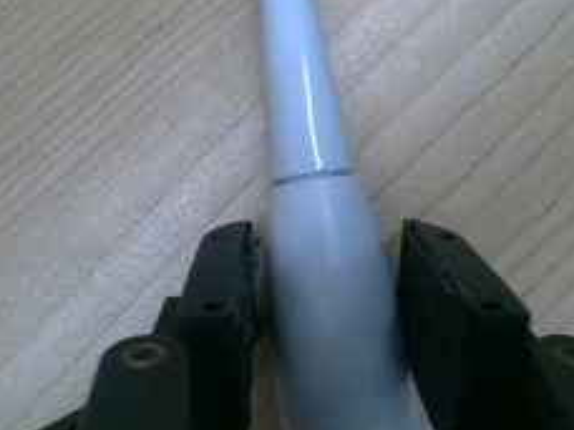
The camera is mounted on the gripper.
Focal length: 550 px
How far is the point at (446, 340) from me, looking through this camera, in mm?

74 mm.

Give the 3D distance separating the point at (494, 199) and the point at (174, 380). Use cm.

7.9 cm.

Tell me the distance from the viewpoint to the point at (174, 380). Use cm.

6.2 cm.

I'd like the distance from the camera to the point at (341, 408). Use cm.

7.9 cm.

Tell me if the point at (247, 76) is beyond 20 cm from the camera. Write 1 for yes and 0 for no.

0

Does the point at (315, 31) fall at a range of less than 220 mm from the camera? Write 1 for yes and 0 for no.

1

